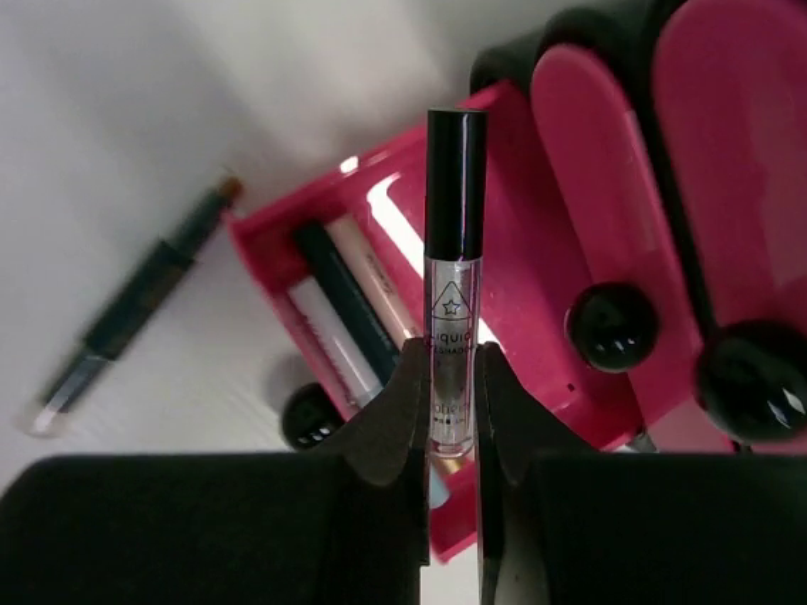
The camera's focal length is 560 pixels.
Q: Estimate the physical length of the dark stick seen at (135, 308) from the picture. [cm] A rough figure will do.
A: 13
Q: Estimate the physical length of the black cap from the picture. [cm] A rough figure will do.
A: 3
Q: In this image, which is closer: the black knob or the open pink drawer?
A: black knob
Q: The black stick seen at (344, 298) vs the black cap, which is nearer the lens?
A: black cap
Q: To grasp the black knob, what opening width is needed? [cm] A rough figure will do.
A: 3
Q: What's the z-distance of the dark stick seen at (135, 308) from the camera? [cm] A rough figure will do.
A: 21
